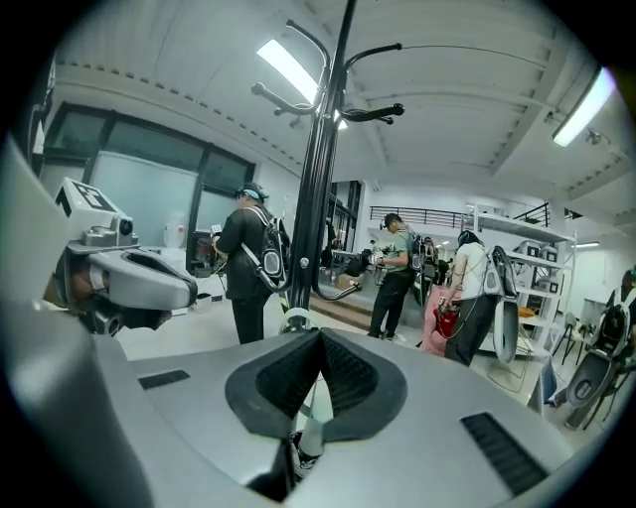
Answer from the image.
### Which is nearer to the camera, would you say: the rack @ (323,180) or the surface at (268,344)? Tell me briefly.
The surface at (268,344), by the look of it.

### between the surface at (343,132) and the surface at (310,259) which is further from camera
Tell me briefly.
It's the surface at (343,132).

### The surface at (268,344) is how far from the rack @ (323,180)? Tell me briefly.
~0.8 feet

